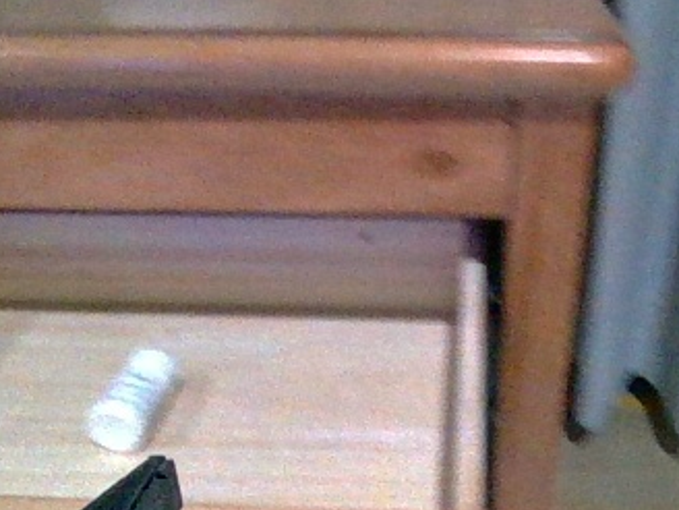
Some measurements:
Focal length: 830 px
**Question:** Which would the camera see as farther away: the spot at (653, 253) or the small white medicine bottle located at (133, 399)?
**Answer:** spot at (653, 253)

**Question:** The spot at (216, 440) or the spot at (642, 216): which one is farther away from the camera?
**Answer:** spot at (642, 216)

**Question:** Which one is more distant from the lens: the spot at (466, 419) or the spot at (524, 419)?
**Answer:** spot at (524, 419)

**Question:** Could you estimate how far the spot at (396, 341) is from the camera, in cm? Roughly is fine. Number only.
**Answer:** 51

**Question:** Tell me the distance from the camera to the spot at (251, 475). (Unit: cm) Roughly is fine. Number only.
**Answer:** 42

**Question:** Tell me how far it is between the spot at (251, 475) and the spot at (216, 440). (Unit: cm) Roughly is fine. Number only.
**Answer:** 3

